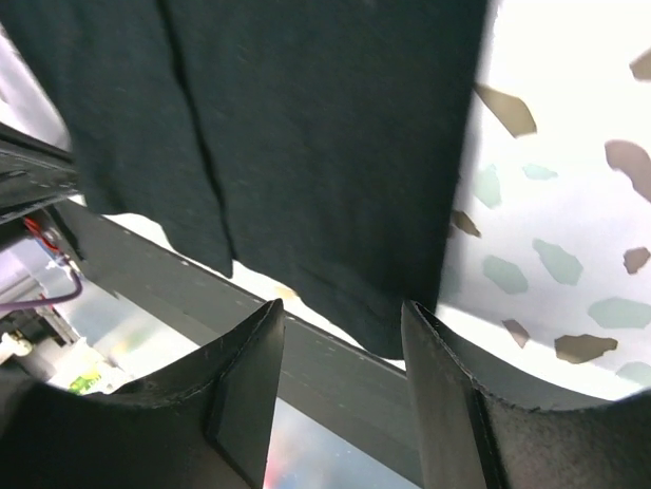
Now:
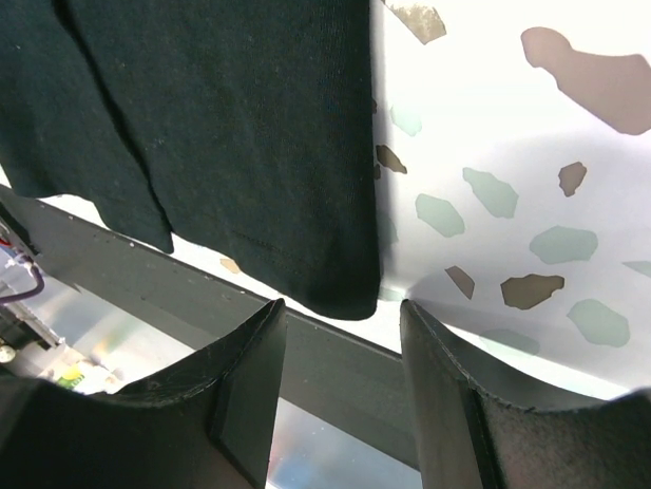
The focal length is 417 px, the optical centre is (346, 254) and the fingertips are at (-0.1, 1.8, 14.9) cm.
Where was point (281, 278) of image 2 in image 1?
[340, 313]
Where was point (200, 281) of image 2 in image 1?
[249, 303]
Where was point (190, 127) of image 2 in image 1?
[276, 174]
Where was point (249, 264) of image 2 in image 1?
[310, 297]
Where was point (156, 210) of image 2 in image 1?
[224, 239]
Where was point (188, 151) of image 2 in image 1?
[269, 194]
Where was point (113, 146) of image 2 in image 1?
[194, 180]
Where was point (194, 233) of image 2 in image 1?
[258, 263]
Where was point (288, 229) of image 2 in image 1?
[355, 272]
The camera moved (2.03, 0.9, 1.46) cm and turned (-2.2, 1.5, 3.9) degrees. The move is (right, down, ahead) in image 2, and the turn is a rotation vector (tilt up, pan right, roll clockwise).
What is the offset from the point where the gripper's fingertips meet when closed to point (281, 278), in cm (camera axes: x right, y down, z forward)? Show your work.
Same point in image 1: (340, 313)
Lens distortion: small
Without the rotation = (340, 313) rotated by (2.2, -1.5, -3.9) degrees = (333, 297)
Parallax in x = 333 - 281 = 52 px
Pixels from centre = 333 - 346 = -13 px
Depth = (focal length × move right - pixels from centre × move ahead) / parallax = (417 × 2.03 - (-13) × 1.46) / 52 = (846.51 - (-18.98)) / 52 = 865.49 / 52 = 16.6 cm
Right of the camera = (x - centre x) × depth / focal length = (281 - 346) × 16.6 / 417 = -2.6 cm
Down from the camera = (y - centre y) × depth / focal length = (278 - 254) × 16.6 / 417 = 1.0 cm
Offset = (right, down, depth) - fingertips = (-2.6, 1.0, 16.6) - (-0.1, 1.8, 14.9) = (-2.5, -0.8, 1.7) cm
Between the fingers? no
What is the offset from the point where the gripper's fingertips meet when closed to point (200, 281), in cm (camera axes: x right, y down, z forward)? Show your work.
Same point in image 1: (249, 303)
Lens distortion: small
Without the rotation = (249, 303) rotated by (2.2, -1.5, -3.9) degrees = (241, 294)
Parallax in x = 241 - 200 = 41 px
Pixels from centre = 241 - 346 = -105 px
Depth = (focal length × move right - pixels from centre × move ahead) / parallax = (417 × 2.03 - (-105) × 1.46) / 41 = (846.51 - (-153.3)) / 41 = 999.81 / 41 = 24.4 cm
Right of the camera = (x - centre x) × depth / focal length = (200 - 346) × 24.4 / 417 = -8.5 cm
Down from the camera = (y - centre y) × depth / focal length = (281 - 254) × 24.4 / 417 = 1.6 cm
Offset = (right, down, depth) - fingertips = (-8.5, 1.6, 24.4) - (-0.1, 1.8, 14.9) = (-8.4, -0.2, 9.5) cm
Between the fingers? no
